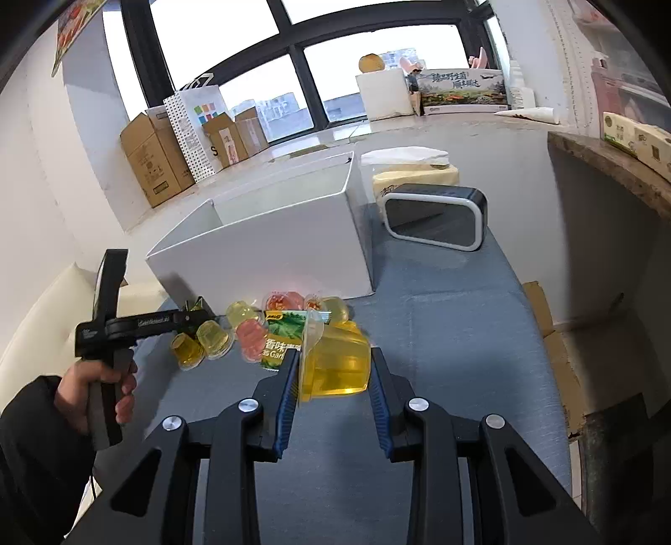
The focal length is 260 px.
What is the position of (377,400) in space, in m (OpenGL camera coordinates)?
(0.018, -0.042, -0.091)

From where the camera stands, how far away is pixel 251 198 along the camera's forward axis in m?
0.427

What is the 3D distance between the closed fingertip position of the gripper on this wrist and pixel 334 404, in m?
0.086

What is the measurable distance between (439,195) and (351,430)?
26.1 cm

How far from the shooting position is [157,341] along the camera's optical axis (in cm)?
33.5

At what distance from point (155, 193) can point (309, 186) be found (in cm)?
84.6

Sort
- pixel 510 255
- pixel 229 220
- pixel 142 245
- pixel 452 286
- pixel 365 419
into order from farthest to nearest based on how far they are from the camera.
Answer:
pixel 142 245, pixel 510 255, pixel 229 220, pixel 452 286, pixel 365 419

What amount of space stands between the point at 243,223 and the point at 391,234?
8.31 inches

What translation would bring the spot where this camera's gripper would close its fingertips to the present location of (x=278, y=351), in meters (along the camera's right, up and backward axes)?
(-0.048, -0.018, -0.093)

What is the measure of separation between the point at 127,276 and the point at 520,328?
135.8 cm

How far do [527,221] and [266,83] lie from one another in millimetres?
1116

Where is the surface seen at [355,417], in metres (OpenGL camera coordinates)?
(0.019, -0.098, -0.180)

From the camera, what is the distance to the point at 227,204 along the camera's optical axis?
439mm

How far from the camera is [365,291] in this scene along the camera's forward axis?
27.7cm

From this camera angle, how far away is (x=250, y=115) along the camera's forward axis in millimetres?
883

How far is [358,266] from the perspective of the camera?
0.256m

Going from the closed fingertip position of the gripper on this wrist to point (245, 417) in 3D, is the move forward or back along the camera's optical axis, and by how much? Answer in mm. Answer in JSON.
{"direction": "back", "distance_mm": 59}

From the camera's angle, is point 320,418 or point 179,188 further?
point 179,188

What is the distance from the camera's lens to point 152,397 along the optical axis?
9.69 inches

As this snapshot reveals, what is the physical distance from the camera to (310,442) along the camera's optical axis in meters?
0.173

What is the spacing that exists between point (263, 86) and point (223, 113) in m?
0.310

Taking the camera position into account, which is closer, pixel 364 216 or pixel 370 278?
pixel 370 278

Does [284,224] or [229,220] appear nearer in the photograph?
[284,224]

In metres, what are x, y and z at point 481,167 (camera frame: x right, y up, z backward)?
(0.327, 0.265, -0.444)

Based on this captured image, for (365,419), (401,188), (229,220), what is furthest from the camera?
(229,220)

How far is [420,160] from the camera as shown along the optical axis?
0.317 metres

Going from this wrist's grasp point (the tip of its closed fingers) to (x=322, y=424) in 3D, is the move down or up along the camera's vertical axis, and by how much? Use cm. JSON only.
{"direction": "down", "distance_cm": 6.9}
